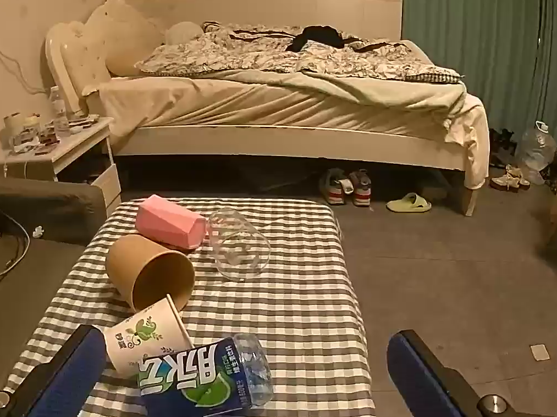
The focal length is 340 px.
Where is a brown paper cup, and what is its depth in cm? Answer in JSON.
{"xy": [170, 278], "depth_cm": 40.4}
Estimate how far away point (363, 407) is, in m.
0.284
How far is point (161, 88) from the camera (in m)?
1.407
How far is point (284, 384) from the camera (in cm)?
31.3
